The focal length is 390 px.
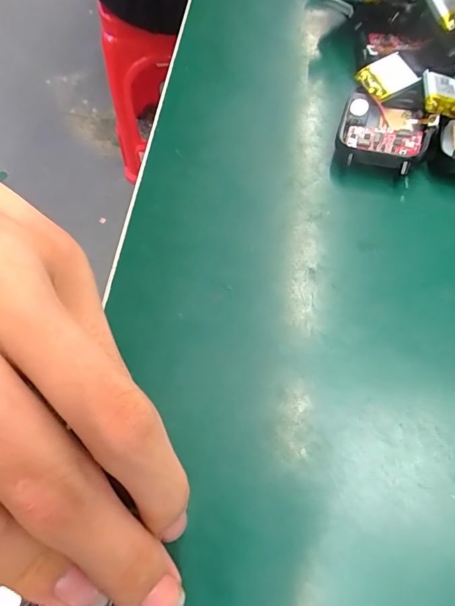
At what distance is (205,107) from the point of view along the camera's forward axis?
0.196 meters

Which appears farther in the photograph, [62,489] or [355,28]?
[355,28]

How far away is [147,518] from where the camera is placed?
96mm

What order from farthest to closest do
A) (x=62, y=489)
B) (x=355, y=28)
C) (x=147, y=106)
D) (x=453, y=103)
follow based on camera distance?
(x=147, y=106)
(x=355, y=28)
(x=453, y=103)
(x=62, y=489)

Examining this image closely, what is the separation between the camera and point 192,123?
0.190 meters

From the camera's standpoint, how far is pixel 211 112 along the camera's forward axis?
19.4 cm

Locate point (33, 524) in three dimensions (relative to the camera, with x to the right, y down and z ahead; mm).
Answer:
(-39, 45, 80)

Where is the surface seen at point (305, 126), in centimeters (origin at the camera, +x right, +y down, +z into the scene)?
(3.6, -8.1, 18.1)

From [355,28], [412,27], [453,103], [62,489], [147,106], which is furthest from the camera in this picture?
[147,106]

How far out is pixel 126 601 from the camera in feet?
0.308

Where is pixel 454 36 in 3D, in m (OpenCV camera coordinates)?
(0.102, -0.119, 0.176)

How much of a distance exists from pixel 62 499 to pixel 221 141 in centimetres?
16.1

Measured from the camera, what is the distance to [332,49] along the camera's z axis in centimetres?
21.8

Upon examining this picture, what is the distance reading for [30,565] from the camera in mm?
93

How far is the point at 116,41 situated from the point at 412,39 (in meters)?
0.778

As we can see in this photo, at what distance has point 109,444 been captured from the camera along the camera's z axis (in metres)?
0.079

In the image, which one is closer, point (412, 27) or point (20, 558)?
point (20, 558)

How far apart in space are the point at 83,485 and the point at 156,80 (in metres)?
1.208

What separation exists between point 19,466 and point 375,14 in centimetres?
23.7

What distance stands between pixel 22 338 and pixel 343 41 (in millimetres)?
229

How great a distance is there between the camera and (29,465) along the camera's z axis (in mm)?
78

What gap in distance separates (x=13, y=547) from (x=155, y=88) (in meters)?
1.252

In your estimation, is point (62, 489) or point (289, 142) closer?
point (62, 489)
